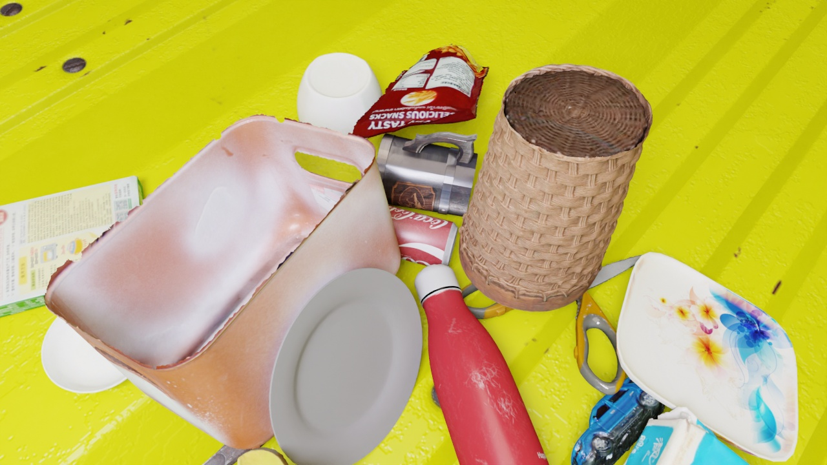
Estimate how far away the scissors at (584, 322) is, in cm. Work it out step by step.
Opposite edges: (463, 290), (619, 387)
True size across the view ~ 19.4 cm
Size in the image = sqrt((619 - 463)**2 + (387 - 290)**2) = 184 px
Focal length ~ 590 px
Depth = focal length * true size / size in the image = 590 * 19.4 / 184 = 62.2 cm
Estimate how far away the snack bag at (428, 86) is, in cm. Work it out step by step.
Opposite edges: (352, 133), (488, 68)
True size across the view ~ 17.9 cm
Size in the image = sqrt((488 - 352)**2 + (133 - 68)**2) = 151 px
Depth = focal length * true size / size in the image = 590 * 17.9 / 151 = 69.9 cm
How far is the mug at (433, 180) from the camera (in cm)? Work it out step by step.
Opposite edges: (376, 159), (474, 174)
True size across the view ~ 11.1 cm
Size in the image = sqrt((474 - 376)**2 + (174 - 159)**2) = 99 px
Depth = focal length * true size / size in the image = 590 * 11.1 / 99 = 66.2 cm
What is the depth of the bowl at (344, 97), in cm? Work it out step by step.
Opposite edges: (297, 93), (381, 93)
True size across the view ~ 10.7 cm
Size in the image = 381 - 297 = 84 px
Depth = focal length * true size / size in the image = 590 * 10.7 / 84 = 75.2 cm
